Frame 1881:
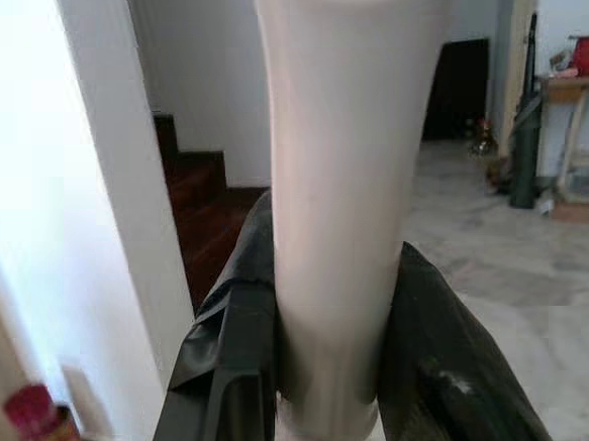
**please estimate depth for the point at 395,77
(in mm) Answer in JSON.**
{"estimate_mm": 65}

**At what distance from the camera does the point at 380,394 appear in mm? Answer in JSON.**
{"estimate_mm": 76}

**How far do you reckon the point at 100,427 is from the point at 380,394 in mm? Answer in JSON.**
{"estimate_mm": 1102}

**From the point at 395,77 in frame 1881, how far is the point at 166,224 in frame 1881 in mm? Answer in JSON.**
{"estimate_mm": 786}

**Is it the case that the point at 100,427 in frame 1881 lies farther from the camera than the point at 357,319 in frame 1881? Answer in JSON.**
{"estimate": true}

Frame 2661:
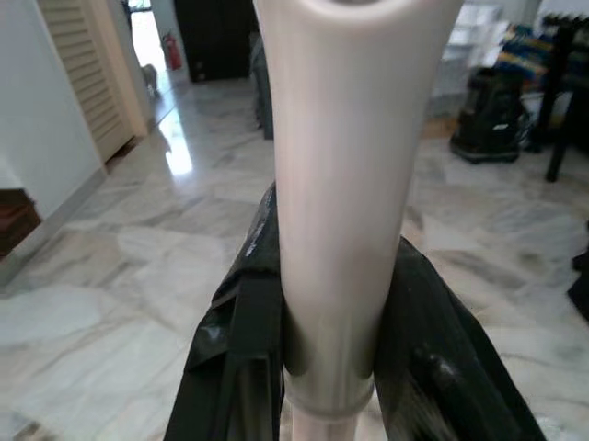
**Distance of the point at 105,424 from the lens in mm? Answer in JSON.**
{"estimate_mm": 880}

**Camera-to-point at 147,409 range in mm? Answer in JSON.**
{"estimate_mm": 899}

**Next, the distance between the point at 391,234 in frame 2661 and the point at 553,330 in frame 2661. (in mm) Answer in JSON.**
{"estimate_mm": 1160}

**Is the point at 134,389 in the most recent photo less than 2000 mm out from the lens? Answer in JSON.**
{"estimate": true}

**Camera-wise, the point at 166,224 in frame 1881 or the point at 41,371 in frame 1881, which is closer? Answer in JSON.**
{"estimate": "point at 166,224 in frame 1881"}

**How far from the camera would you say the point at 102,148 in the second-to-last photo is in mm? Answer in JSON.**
{"estimate_mm": 653}

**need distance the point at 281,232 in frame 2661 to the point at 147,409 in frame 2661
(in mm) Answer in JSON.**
{"estimate_mm": 1017}

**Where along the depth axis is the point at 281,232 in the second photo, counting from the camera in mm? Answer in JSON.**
{"estimate_mm": 64}

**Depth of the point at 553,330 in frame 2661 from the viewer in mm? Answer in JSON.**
{"estimate_mm": 979}

